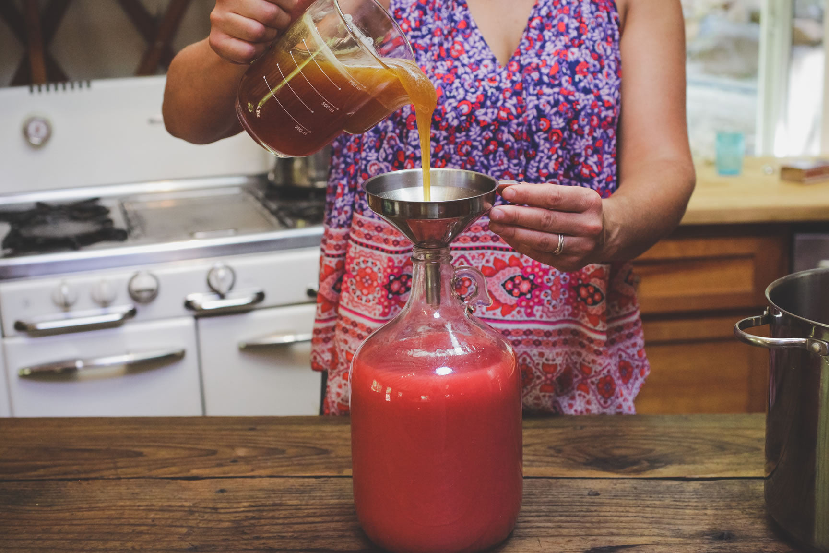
> Longest visible extent of the oven door handle at (x=100, y=362)? No need to be exact. Reply in plain English.
Estimated 1 ft.
> What's the camera's distance to the oven door handle at (x=100, y=362)? No need to be exact. Reply in plain English.
8 ft from the camera.
> How far is the cabinet drawer at (x=710, y=273) from me, looking through this camera? No need to be exact. Reply in plain English.
Somewhere near 8 ft.
> Is the breadth of the stainless steel funnel at (x=434, y=213) smaller than 0.8 ft?
yes
